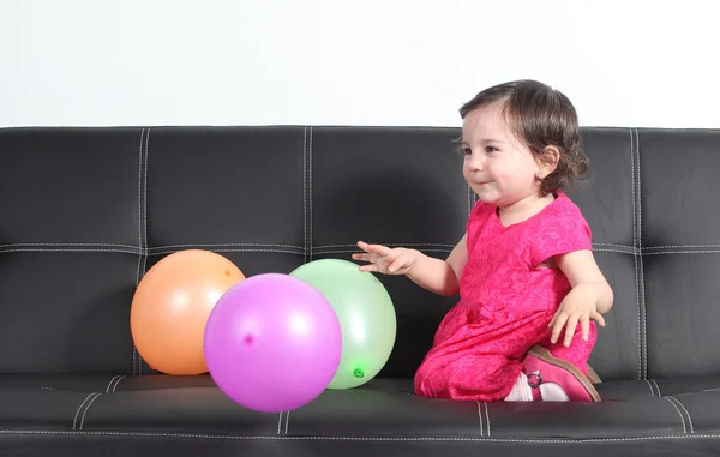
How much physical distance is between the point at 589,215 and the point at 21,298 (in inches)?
55.0

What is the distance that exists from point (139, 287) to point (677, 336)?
4.14 feet

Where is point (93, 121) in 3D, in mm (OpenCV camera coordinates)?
(-822, -329, 3023)

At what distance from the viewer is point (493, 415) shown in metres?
1.73

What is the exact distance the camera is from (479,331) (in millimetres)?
2057

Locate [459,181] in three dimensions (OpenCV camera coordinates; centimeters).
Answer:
(24, -12, 242)

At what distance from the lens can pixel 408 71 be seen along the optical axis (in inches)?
117

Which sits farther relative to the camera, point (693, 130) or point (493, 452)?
point (693, 130)

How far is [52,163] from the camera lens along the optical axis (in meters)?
2.47

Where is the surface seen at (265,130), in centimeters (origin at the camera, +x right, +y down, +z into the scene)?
(-24, -25, 250)

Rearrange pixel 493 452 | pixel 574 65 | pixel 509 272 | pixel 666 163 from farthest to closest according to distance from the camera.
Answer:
pixel 574 65, pixel 666 163, pixel 509 272, pixel 493 452

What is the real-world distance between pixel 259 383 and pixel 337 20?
158 centimetres

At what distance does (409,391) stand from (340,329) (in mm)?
309

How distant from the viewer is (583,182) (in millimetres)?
2383

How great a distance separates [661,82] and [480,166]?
1183 mm

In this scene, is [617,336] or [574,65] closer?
[617,336]

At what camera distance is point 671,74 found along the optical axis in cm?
298

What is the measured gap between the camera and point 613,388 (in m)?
2.16

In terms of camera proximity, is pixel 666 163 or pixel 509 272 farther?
pixel 666 163

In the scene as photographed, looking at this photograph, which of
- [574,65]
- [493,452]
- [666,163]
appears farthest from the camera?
[574,65]

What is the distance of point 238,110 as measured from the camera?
2996 mm

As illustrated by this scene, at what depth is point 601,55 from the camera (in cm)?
297

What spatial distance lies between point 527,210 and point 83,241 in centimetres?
109
